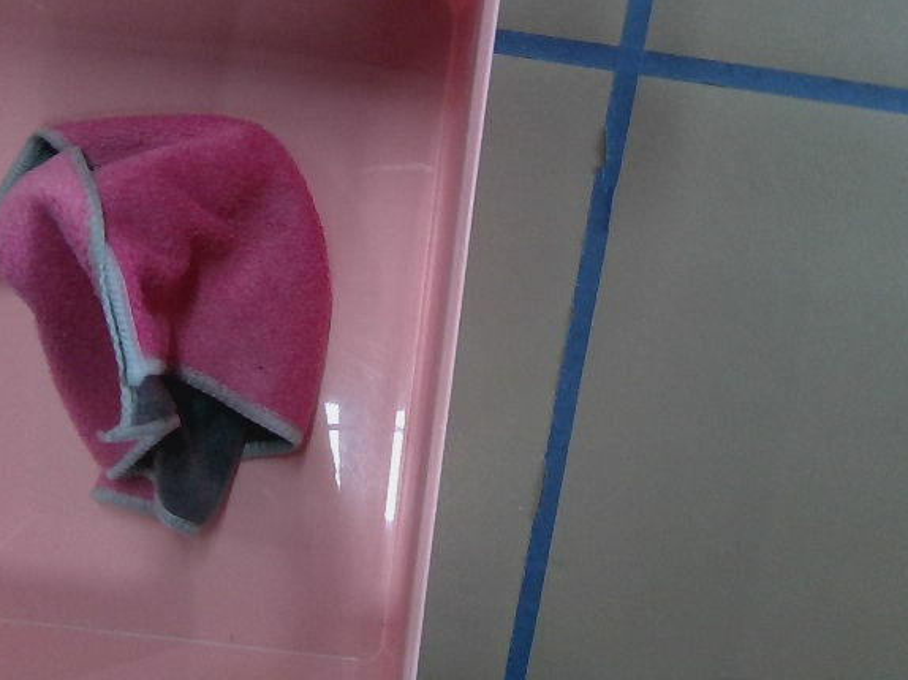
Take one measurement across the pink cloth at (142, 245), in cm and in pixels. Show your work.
Actual size ≈ 16.4 cm
Endpoints: (66, 125), (273, 452)
Size in pixels = √((273 - 66)² + (452 - 125)²) = 387 px
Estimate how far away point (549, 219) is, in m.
0.318
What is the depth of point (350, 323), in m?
0.325
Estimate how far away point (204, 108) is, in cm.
31.0
